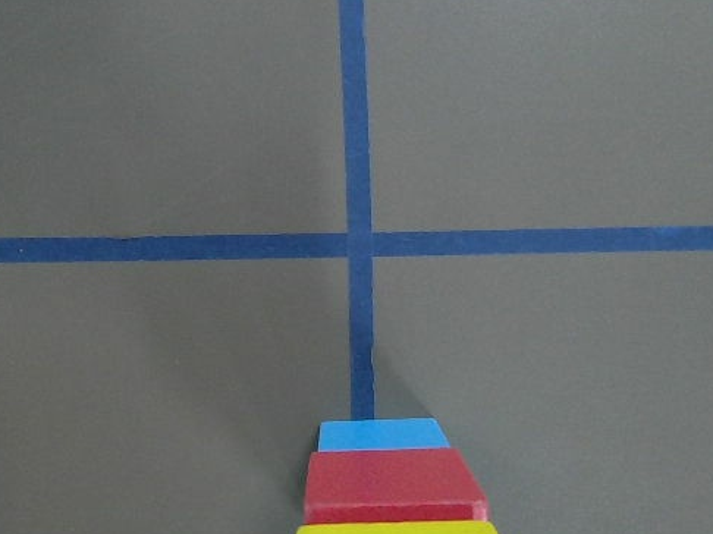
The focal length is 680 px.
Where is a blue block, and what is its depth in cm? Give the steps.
Pixel: (371, 434)
Opposite edges: (320, 437), (443, 432)
Apparent span = √((443 − 320)² + (437 − 432)²) = 123 px
Real span ≈ 4.7 cm
Distance = focal length × real span / apparent span = 680 × 4.7 / 123 = 26.0 cm
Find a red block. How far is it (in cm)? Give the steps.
Pixel: (420, 483)
Opposite edges: (306, 487), (478, 483)
Apparent span = √((478 − 306)² + (487 − 483)²) = 172 px
Real span ≈ 5.2 cm
Distance = focal length × real span / apparent span = 680 × 5.2 / 172 = 20.6 cm
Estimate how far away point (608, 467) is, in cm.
28.7
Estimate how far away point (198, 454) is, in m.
0.283
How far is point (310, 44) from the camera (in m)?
0.271
